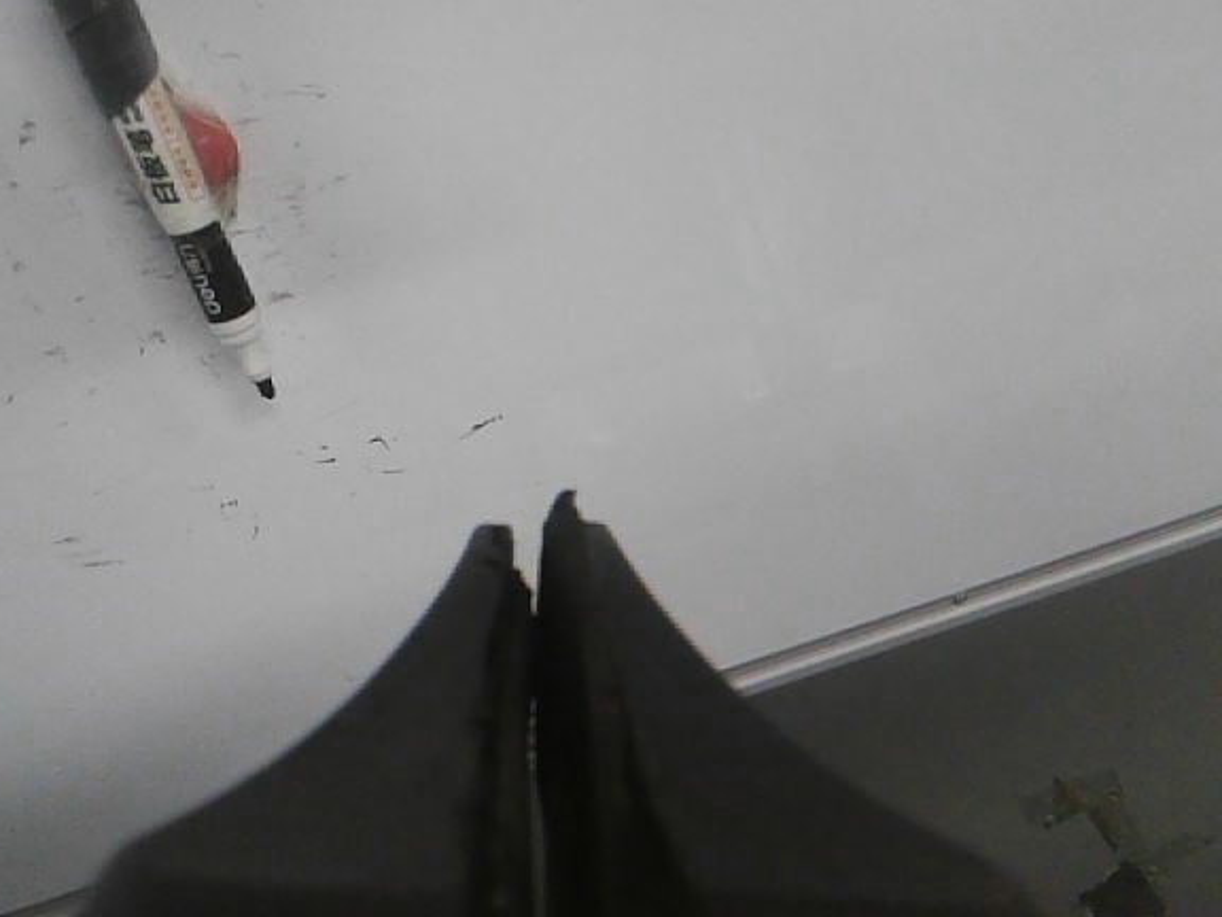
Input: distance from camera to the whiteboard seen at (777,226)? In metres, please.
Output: 0.35
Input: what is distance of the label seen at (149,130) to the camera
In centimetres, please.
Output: 27
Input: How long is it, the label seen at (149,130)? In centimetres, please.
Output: 4
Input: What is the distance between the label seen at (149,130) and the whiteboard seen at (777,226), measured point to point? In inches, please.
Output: 8
